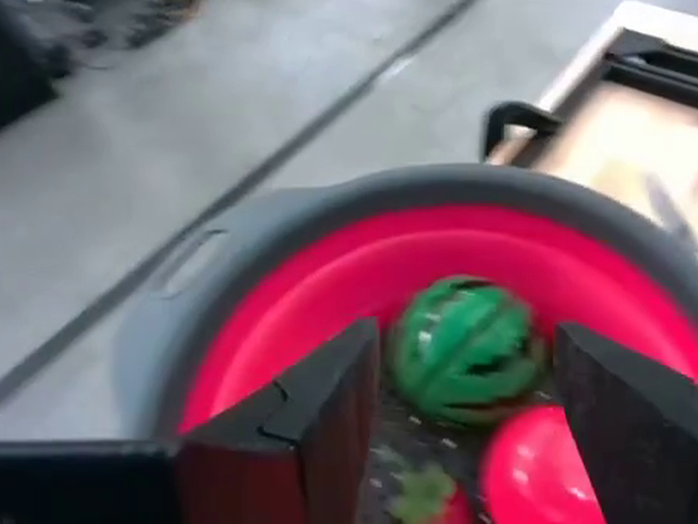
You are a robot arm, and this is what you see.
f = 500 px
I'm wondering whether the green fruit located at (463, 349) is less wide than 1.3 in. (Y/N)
N
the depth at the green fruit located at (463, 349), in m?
0.179 m
